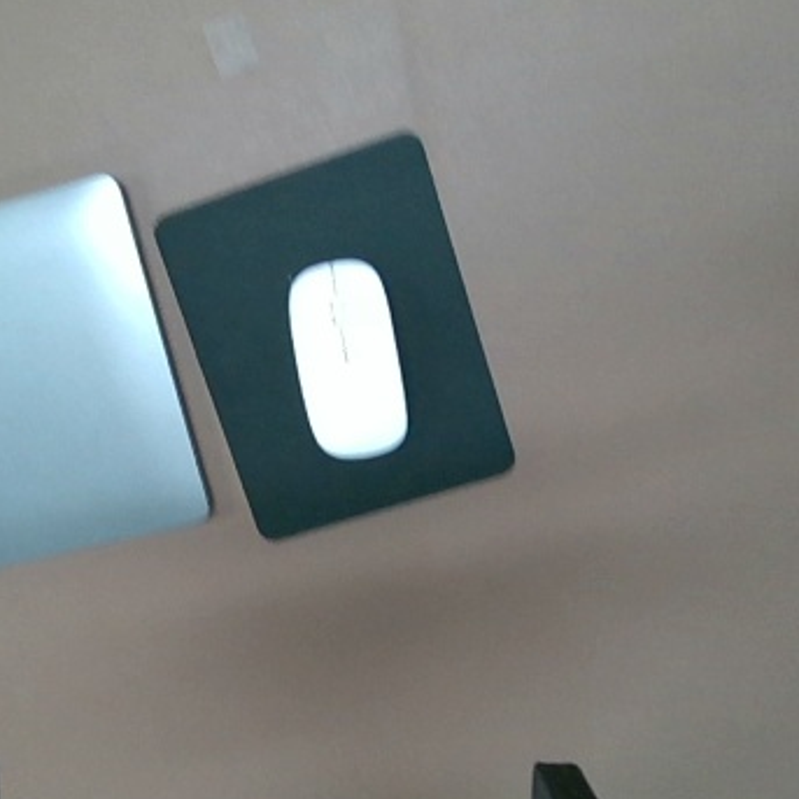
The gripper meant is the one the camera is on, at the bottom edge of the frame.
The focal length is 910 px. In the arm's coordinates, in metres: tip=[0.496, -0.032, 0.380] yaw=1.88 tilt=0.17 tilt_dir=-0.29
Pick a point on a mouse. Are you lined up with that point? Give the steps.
Mouse: pixel (352, 359)
Spot straight below the gripper: (366, 406)
Error right in the picture ~ -0.008 m
Error up in the picture ~ 0.028 m
Picture right, in the arm's axes = (cos(yaw), sin(yaw)) = (cos(1.88), sin(1.88)) = (-0.304, 0.953)
Picture up, in the arm's axes = (-sin(yaw), cos(yaw)) = (-0.953, -0.304)
Move = error right * picture right + error up * picture up = -0.008 * (-0.304, 0.953) + 0.028 * (-0.953, -0.304) = (-0.024, -0.016) m
Target = tip + move = (0.496, -0.032) + (-0.024, -0.016) = (0.472, -0.048) m
Length of the move = sqrt((-0.024)**2 + (-0.016)**2) = 0.029 m
Lined up (within 0.02 m)? 0.029 >= 0.02, so no
